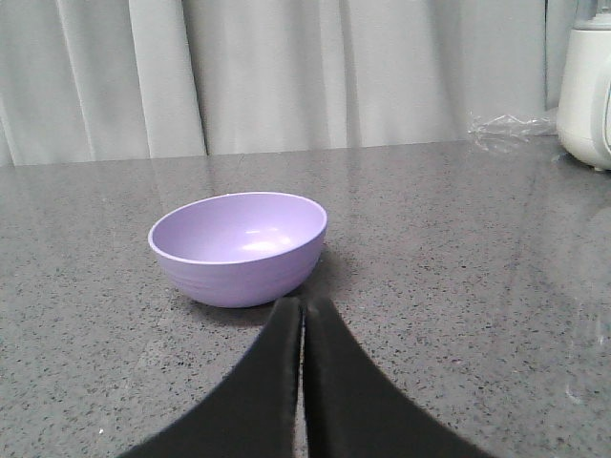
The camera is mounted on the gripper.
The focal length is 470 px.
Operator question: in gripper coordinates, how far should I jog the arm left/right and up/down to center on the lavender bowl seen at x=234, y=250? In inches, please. 2.2 inches left, 4.0 inches down
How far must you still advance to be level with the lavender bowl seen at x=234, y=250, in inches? Approximately 10.4 inches
